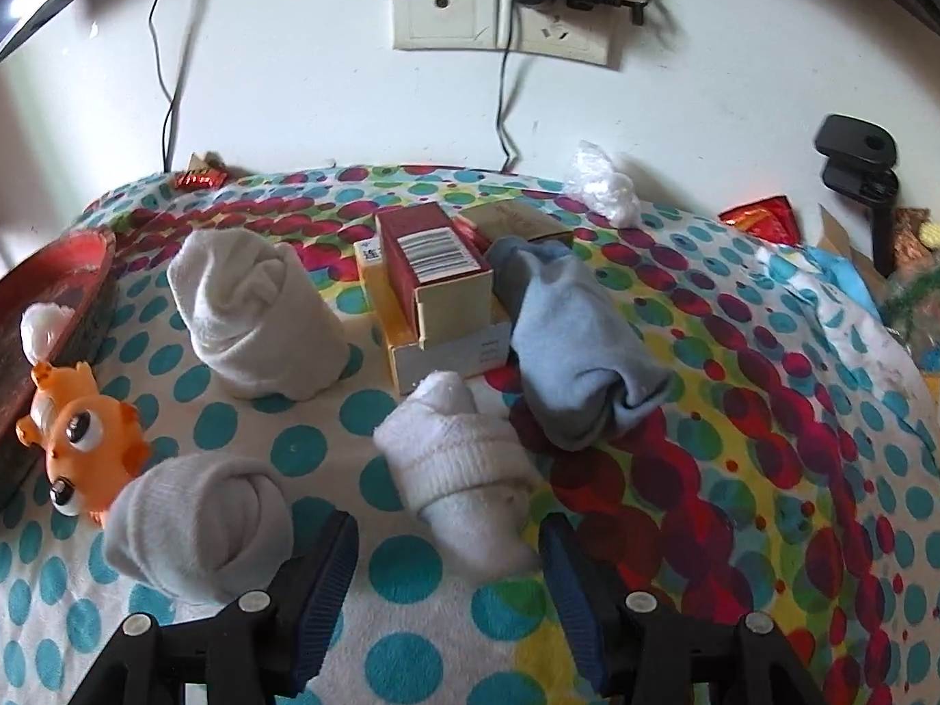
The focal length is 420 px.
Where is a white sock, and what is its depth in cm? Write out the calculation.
Position in the image: (461, 463)
Edges: (423, 522), (518, 439)
Size in pixels = sqrt((518 - 423)^2 + (522 - 439)^2) = 126 px
Actual size ≈ 3.5 cm
Distance = focal length * actual size / size in pixels = 420 * 3.5 / 126 = 11.7 cm
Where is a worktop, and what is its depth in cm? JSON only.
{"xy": [454, 702], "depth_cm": 10.6}
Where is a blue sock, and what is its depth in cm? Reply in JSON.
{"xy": [580, 360], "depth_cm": 12.1}
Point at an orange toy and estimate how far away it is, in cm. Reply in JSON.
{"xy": [89, 441], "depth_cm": 11.4}
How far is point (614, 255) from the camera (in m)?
0.247
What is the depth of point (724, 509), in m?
0.141
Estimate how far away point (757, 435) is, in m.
0.161
